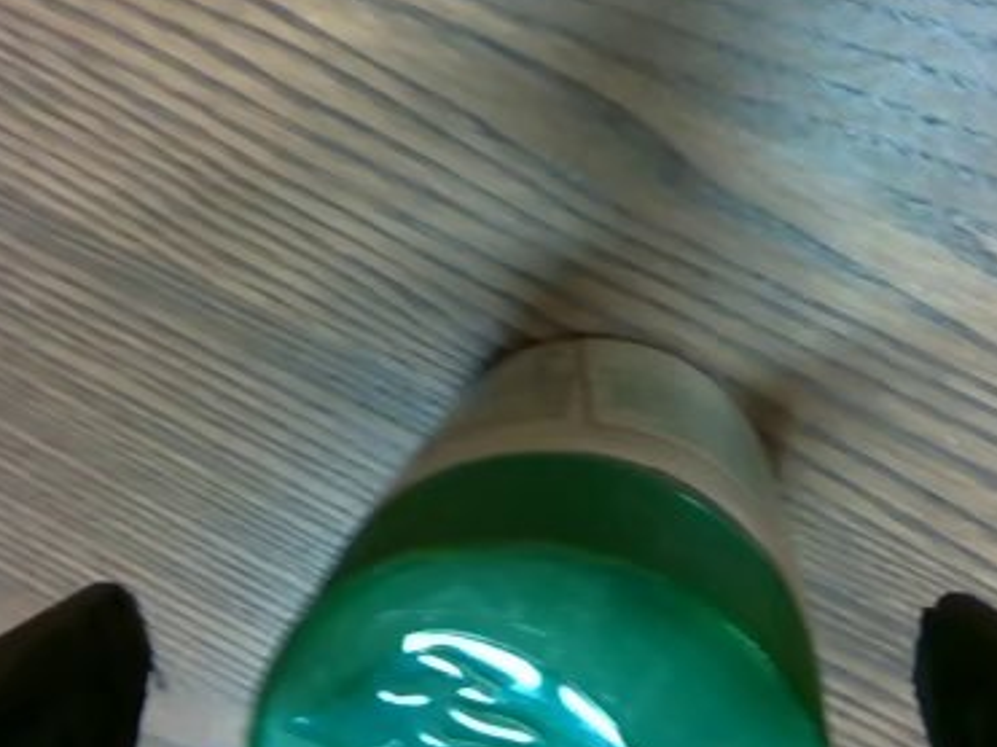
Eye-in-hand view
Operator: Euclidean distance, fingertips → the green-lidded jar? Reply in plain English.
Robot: 0.4 inches from the fingertips.
